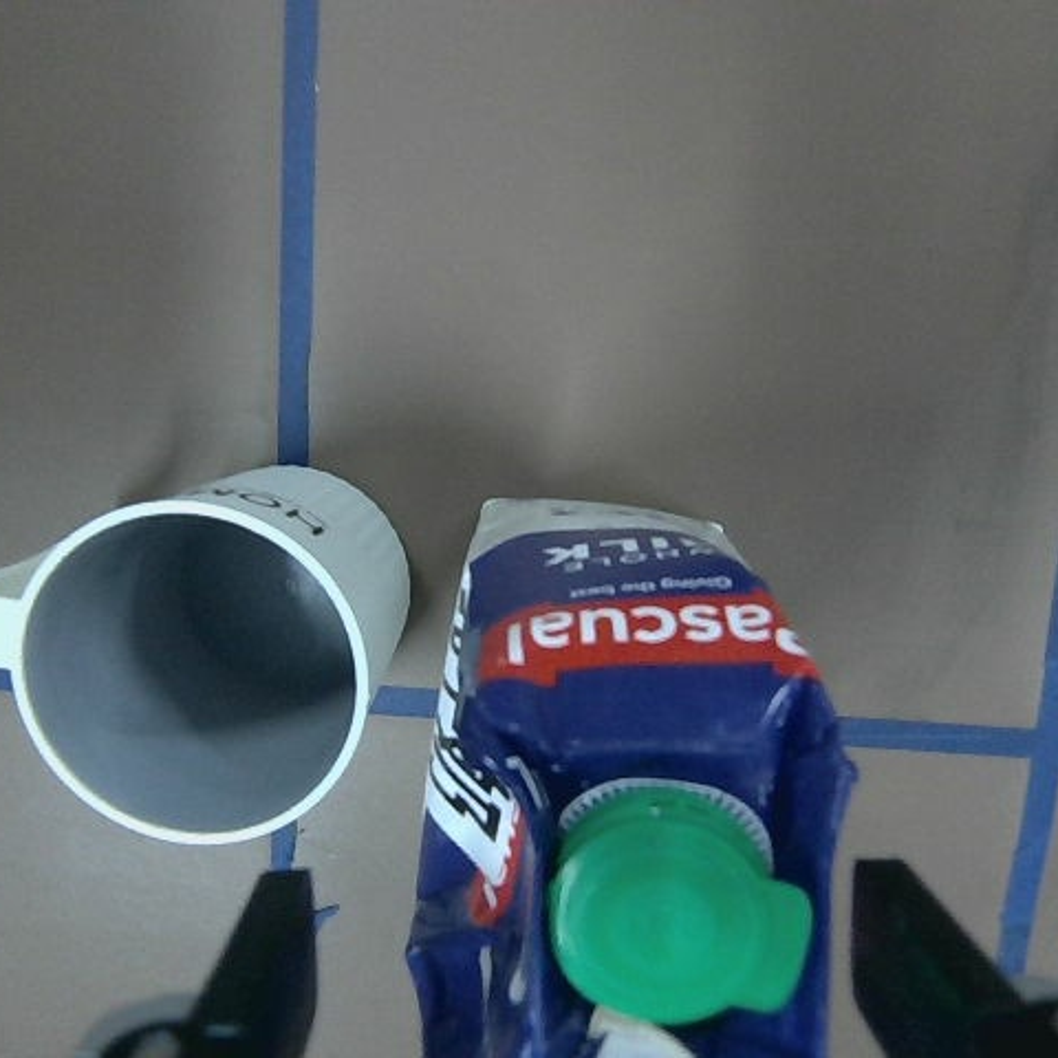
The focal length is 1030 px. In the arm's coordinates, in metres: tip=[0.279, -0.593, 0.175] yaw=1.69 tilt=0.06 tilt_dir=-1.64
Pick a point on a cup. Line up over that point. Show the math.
Cup: pixel (197, 649)
Where the gripper would land: (578, 898)
Gap right in the image ~ -0.119 m
Gap up in the image ~ 0.005 m
Image right, in the arm's axes = (cos(yaw), sin(yaw)) = (cos(1.69), sin(1.69)) = (-0.119, 0.993)
Image up, in the arm's axes = (-sin(yaw), cos(yaw)) = (-0.993, -0.119)
Move = gap right * image right + gap up * image up = -0.119 * (-0.119, 0.993) + 0.005 * (-0.993, -0.119) = (0.009, -0.119) m
New position = tip + move = (0.279, -0.593) + (0.009, -0.119) = (0.288, -0.712) m
Length of the move = sqrt(0.009**2 + (-0.119)**2) = 0.119 m
Already lined up (within 0.02 m)? 0.119 >= 0.02, so no
